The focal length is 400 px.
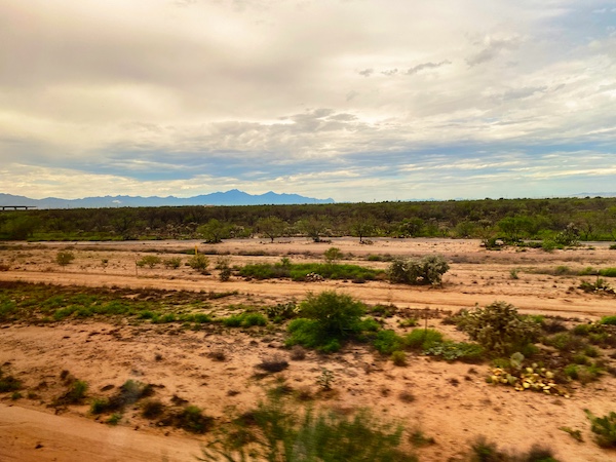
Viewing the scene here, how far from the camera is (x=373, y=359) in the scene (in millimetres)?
11023

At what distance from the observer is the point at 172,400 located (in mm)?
9008

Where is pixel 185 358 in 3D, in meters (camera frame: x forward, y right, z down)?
(11.41, -3.51, 3.66)

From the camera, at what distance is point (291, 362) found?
10938 mm

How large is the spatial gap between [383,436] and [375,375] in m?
5.29

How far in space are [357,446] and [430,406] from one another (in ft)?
14.6

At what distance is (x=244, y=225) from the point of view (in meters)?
72.5

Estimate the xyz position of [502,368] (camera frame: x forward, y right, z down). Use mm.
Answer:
(9844, 4808, 3387)

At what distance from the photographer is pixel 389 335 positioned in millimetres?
12484

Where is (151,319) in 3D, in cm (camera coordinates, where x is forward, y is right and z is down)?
(1547, -608, 345)

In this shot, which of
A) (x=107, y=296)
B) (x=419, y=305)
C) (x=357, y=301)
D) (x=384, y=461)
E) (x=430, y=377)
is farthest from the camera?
(x=107, y=296)

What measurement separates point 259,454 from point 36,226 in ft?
241

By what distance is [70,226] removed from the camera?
73312mm

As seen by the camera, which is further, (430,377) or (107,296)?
(107,296)

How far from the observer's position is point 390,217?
6862 centimetres

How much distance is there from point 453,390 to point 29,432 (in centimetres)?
895

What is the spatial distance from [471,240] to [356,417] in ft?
137

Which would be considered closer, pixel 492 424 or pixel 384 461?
pixel 384 461

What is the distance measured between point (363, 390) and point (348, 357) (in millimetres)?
2047

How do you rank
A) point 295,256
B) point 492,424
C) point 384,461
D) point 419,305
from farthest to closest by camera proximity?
1. point 295,256
2. point 419,305
3. point 492,424
4. point 384,461

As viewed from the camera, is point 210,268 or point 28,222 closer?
point 210,268

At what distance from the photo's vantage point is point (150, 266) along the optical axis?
99.5 feet

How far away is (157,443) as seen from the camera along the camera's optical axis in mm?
7441
